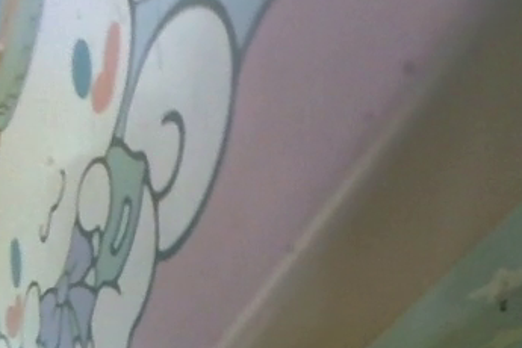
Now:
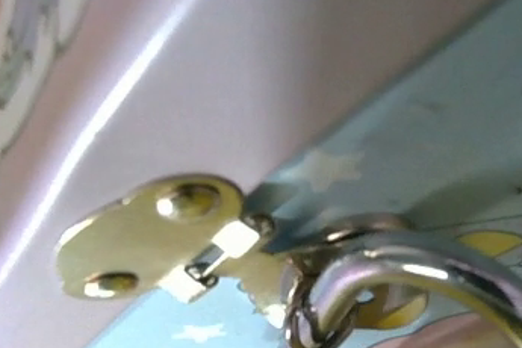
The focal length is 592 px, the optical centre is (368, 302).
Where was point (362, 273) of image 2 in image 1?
moved
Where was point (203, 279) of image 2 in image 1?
moved
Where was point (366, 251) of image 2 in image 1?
moved
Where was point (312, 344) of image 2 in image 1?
moved
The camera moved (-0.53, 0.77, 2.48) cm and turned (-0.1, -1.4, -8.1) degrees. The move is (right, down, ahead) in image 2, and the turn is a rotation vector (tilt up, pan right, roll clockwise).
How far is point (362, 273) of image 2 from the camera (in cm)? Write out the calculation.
In image 1: it moved, so can't triangulate
Estimated depth ≈ 5.6 cm
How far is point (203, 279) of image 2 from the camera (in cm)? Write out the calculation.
In image 1: it moved, so can't triangulate
Estimated depth ≈ 6.1 cm
